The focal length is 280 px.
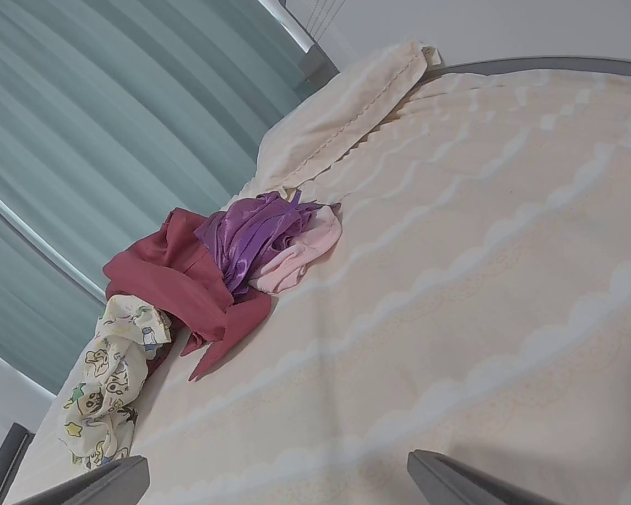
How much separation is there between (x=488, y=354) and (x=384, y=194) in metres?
0.220

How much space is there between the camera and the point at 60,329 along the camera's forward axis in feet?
5.122

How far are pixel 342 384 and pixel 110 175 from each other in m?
1.637

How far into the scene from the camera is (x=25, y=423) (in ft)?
4.527

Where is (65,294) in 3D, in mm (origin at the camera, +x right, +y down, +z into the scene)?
(-1672, 202, 1471)

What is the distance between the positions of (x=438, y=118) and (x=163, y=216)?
143.6cm

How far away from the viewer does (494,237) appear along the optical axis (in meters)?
0.174

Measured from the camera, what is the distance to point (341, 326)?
0.647 feet

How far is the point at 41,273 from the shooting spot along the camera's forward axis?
54.21 inches

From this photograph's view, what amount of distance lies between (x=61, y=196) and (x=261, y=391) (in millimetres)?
1787

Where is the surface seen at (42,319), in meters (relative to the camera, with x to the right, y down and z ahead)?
(-2.021, 0.397, 1.499)

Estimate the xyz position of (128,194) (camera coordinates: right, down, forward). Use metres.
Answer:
(-0.974, -0.354, 1.341)

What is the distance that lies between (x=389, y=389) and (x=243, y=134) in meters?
1.445

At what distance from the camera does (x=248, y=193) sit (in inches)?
35.47

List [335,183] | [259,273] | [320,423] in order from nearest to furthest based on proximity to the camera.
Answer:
1. [320,423]
2. [259,273]
3. [335,183]

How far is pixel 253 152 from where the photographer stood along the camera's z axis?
140.8cm

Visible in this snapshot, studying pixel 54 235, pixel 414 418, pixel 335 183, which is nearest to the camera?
pixel 414 418

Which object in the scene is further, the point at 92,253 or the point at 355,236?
the point at 92,253

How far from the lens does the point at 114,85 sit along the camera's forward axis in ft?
3.653

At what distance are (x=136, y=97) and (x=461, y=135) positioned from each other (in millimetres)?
1464

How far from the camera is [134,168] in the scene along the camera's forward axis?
4.261 ft

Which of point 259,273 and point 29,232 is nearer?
point 259,273

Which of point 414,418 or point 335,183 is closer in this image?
point 414,418
